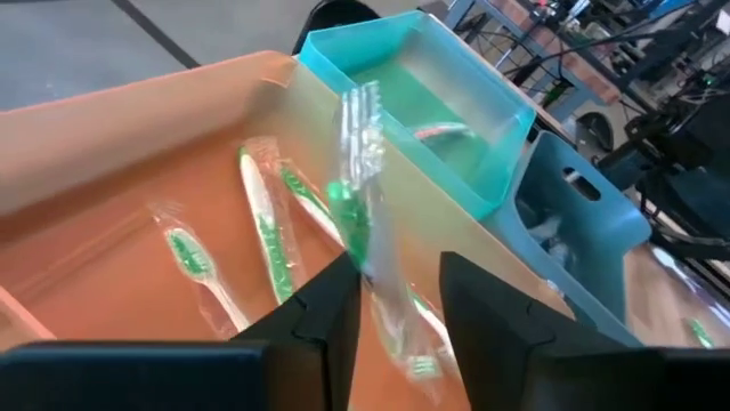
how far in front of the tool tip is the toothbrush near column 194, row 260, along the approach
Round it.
7 centimetres.
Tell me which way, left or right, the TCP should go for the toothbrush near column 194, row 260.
Left.
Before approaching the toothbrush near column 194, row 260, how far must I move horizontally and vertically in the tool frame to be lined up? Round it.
Left by 10 centimetres, down by 3 centimetres.
